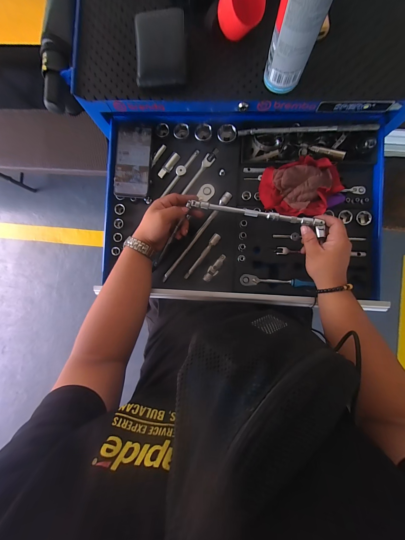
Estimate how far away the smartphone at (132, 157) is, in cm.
46.0
